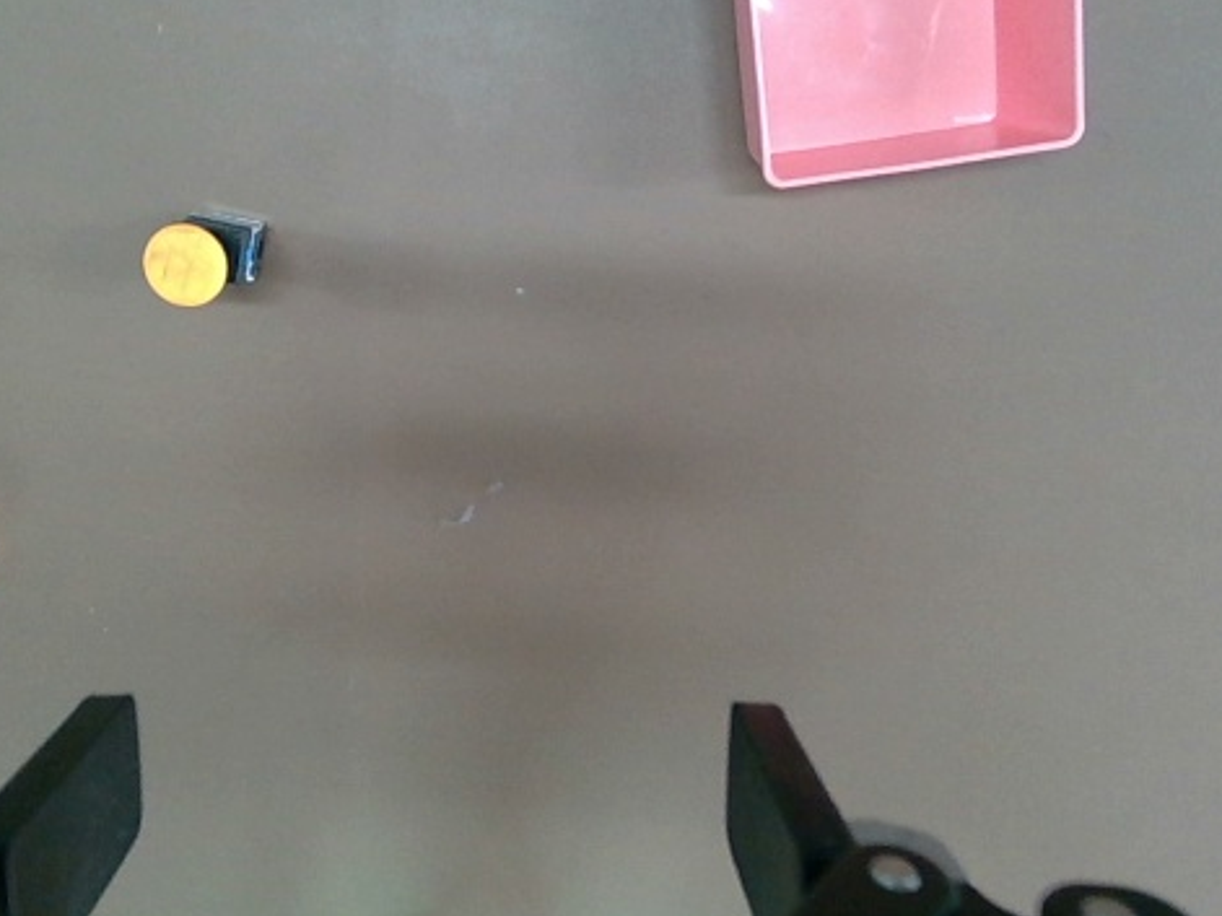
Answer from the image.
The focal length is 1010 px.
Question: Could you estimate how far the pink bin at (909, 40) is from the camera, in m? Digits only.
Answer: 0.503

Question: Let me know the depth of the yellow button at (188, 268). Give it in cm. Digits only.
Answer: 46.2

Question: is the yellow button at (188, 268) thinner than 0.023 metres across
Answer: No

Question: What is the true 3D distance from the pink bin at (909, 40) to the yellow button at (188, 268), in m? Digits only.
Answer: 0.371

